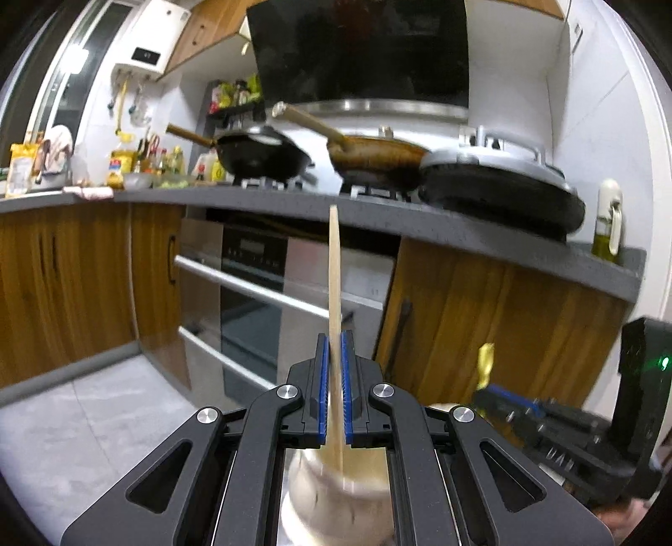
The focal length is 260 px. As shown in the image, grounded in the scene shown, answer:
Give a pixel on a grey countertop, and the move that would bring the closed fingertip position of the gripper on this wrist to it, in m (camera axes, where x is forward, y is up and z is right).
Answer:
(378,210), offset (0.236, 0.132, 0.062)

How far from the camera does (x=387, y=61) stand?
2.240 feet

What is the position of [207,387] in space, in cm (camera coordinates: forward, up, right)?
(71.7, -36.2, -42.3)

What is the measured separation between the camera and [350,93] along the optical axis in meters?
0.837

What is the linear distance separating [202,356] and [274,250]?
0.451 m

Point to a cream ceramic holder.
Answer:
(336, 500)

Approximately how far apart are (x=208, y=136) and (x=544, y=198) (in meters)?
1.579

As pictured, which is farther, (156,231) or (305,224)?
(156,231)

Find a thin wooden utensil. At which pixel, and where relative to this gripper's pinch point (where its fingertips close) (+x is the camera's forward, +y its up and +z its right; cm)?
(334, 273), offset (3.0, 3.7, -0.1)

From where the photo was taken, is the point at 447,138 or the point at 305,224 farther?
the point at 447,138

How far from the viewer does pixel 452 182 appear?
1.028 ft

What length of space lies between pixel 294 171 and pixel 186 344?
71.1 centimetres

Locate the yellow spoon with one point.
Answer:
(486,363)

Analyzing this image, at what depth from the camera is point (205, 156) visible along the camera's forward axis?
118.5 cm

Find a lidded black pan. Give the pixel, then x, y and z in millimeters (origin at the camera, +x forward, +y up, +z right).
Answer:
(500, 185), at (264, 116, 207)

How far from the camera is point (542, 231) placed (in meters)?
0.278

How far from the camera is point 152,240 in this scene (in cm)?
72.6

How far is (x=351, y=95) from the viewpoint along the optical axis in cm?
84.1

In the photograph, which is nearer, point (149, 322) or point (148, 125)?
point (149, 322)

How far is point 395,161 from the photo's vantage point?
557 mm

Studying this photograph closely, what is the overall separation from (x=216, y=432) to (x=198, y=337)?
0.729m

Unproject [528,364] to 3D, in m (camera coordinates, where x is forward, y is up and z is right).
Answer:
(0.320, -0.142, 0.314)
